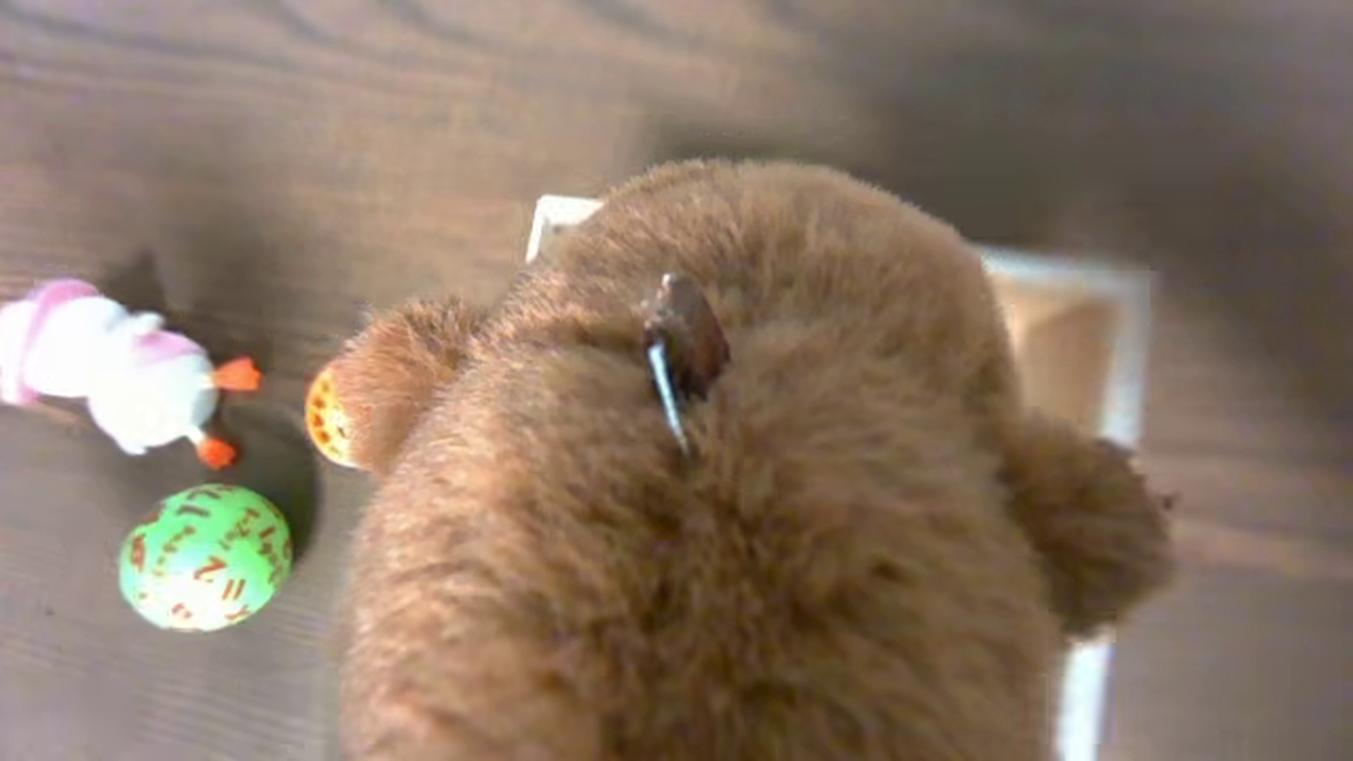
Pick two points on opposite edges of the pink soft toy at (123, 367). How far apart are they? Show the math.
Actual size: about 6.1 cm
Edges: (100, 425), (146, 314)
Apparent size = sqrt((146 - 100)^2 + (425 - 314)^2) = 120 px
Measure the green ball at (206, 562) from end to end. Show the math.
Actual size: about 6.5 cm
Edges: (206, 485), (206, 630)
Apparent size = 630 - 485 = 145 px
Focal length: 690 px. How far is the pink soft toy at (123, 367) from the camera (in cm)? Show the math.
Depth = focal length * actual size / apparent size = 690 * 6.1 / 120 = 35.1 cm
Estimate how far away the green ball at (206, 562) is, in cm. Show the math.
Depth = focal length * actual size / apparent size = 690 * 6.5 / 145 = 30.9 cm
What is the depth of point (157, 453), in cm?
36.8
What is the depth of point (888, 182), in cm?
30.8
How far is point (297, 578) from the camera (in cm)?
34.8
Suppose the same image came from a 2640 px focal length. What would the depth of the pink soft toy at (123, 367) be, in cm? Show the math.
Depth = focal length * actual size / apparent size = 2640 * 6.1 / 120 = 134.2 cm
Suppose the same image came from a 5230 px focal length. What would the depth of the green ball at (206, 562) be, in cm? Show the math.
Depth = focal length * actual size / apparent size = 5230 * 6.5 / 145 = 234.4 cm
